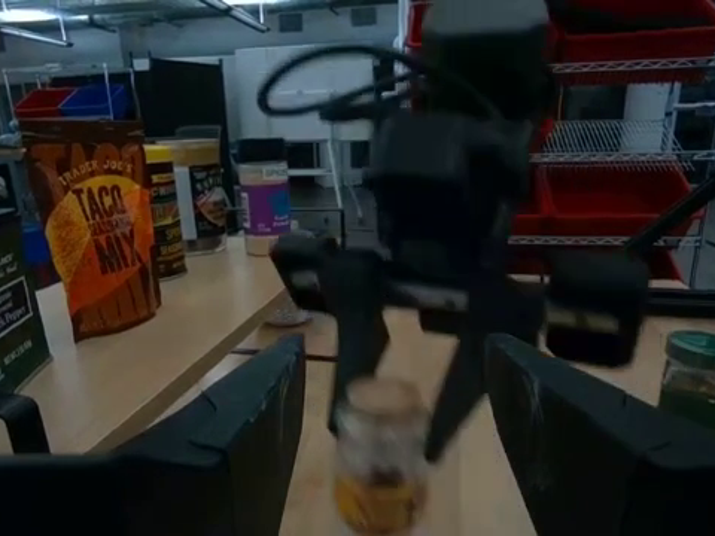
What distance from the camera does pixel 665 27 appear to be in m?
1.799

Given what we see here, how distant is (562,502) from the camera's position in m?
0.076

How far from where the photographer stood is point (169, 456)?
56 mm

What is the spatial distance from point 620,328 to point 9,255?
0.272m

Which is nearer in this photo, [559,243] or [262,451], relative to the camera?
[262,451]

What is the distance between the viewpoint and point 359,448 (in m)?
0.190

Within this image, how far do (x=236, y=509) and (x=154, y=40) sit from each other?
226.01 inches

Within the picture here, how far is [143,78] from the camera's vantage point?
14.791 feet

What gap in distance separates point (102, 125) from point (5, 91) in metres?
5.960

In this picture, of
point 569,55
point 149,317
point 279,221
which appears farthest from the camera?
point 569,55

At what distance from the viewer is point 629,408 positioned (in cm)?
7.0

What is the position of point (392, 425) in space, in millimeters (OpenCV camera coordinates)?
(14, 62, 189)

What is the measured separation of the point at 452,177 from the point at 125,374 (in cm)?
17.9

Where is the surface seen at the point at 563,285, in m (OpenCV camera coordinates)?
(0.086, 0.007, 0.202)

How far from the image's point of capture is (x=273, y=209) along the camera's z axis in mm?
451

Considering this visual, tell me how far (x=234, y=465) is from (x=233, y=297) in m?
0.294

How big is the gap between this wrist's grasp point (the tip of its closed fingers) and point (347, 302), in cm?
12.5

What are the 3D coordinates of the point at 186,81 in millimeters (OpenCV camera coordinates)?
(-1666, -1822, 4685)

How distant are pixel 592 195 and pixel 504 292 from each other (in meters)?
2.023

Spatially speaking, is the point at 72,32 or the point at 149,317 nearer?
the point at 149,317

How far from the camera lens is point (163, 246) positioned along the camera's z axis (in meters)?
0.382

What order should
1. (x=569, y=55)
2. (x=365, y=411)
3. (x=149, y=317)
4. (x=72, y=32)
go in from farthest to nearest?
(x=72, y=32)
(x=569, y=55)
(x=149, y=317)
(x=365, y=411)

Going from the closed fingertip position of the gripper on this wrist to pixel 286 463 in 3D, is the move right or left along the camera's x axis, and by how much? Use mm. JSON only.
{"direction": "left", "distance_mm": 22}

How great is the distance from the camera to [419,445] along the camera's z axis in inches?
7.47

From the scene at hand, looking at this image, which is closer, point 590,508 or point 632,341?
point 590,508

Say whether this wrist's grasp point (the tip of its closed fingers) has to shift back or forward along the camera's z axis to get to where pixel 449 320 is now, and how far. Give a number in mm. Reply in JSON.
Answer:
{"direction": "forward", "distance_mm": 113}

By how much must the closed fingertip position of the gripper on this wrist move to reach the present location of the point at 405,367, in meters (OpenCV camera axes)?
(0.045, 0.091, 0.430)
